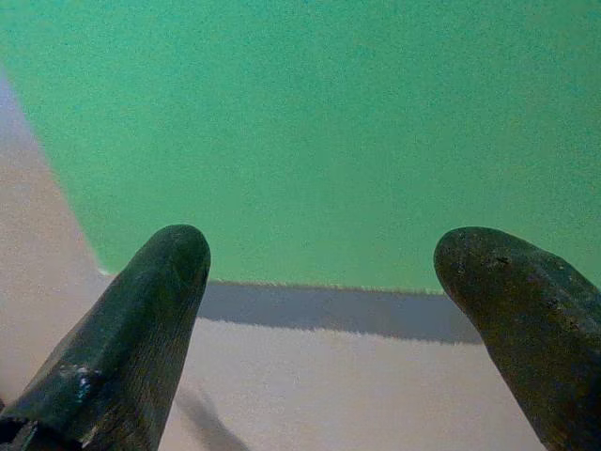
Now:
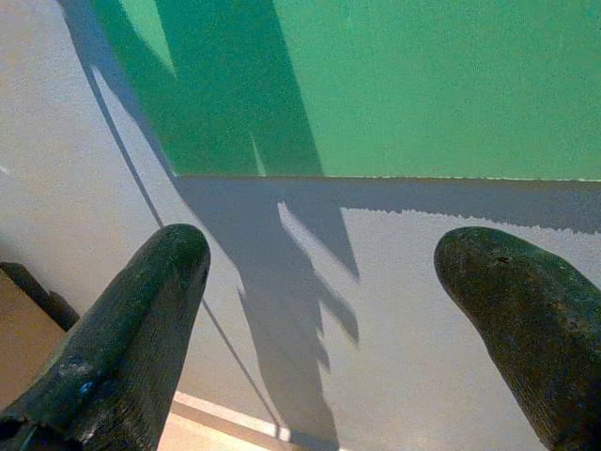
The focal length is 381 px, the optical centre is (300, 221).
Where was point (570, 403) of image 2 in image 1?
on the gripper
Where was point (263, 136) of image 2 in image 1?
hidden
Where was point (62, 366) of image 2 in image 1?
on the gripper
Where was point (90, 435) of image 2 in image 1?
on the gripper
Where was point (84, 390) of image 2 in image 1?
on the gripper
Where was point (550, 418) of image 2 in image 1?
on the gripper
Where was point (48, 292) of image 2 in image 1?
out of view
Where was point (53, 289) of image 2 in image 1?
out of view
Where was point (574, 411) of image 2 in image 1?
on the gripper
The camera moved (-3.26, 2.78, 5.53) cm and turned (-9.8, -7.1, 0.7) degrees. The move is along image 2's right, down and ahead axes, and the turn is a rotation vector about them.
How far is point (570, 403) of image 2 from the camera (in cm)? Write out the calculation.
Match in image 1: it moves with the camera, so can't triangulate
Depth by eye ~ 6.3 cm
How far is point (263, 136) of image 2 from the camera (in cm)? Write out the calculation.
Match in image 1: hidden, so can't triangulate
Depth by eye ~ 22.6 cm
